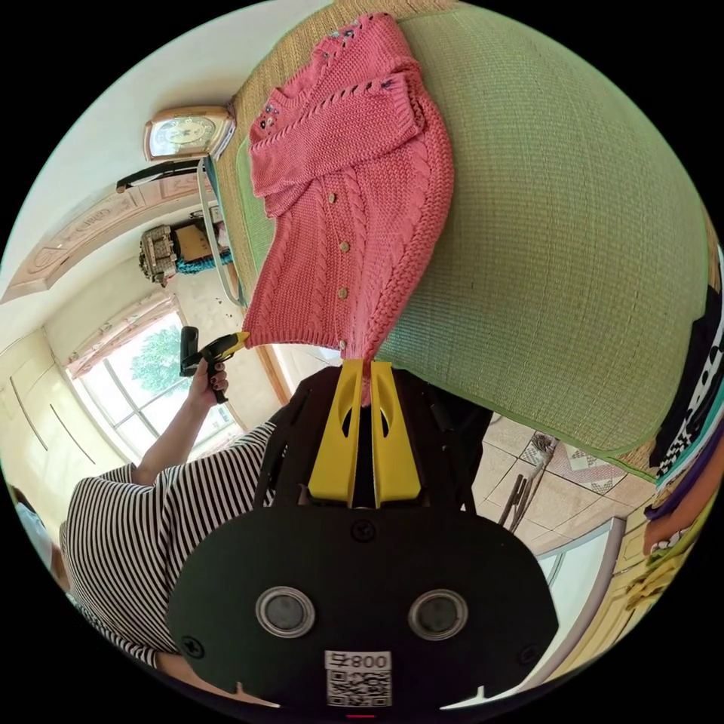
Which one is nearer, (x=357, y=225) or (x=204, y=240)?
(x=357, y=225)

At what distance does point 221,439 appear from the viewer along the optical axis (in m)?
3.070

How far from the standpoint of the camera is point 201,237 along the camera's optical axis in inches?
56.34

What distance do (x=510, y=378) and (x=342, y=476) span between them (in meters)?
0.309

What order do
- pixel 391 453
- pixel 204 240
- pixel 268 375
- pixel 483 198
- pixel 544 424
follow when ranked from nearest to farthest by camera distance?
1. pixel 391 453
2. pixel 483 198
3. pixel 544 424
4. pixel 204 240
5. pixel 268 375

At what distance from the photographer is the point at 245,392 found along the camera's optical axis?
3.085m

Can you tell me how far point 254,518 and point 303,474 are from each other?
22 mm

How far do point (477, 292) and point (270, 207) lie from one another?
0.521 m

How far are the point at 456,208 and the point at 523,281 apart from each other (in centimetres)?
12.6

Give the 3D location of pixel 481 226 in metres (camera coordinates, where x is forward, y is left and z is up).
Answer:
(0.208, -0.145, 0.178)

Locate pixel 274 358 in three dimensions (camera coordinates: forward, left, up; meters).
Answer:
(3.145, 1.422, 0.157)

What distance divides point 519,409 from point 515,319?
5.70 inches

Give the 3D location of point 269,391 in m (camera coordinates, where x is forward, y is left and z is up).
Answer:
(3.414, 1.648, -0.394)

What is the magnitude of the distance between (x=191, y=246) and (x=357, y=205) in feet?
7.064

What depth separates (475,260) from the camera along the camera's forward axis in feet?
0.780

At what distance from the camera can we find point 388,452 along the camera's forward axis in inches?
2.84

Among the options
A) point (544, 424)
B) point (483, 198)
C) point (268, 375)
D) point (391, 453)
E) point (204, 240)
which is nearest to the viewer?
point (391, 453)

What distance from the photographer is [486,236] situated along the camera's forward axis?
21.1 centimetres

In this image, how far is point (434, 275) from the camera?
289 mm

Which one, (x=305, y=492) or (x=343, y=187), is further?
(x=343, y=187)

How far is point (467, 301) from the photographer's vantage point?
0.899 ft

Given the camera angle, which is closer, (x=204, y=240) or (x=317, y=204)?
(x=317, y=204)

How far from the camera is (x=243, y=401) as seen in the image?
10.232 ft
